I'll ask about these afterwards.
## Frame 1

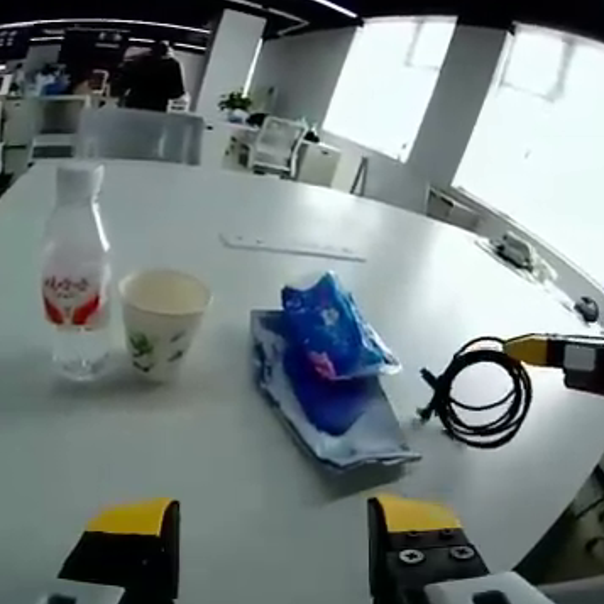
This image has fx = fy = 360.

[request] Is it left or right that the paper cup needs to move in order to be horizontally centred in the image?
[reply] Right
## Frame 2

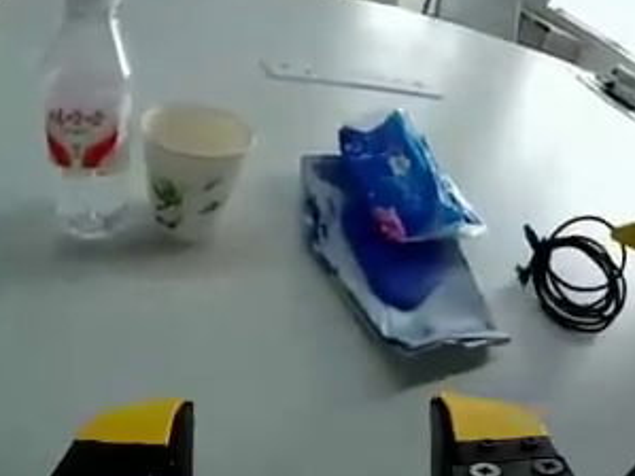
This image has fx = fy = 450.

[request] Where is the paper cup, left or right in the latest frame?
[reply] Left
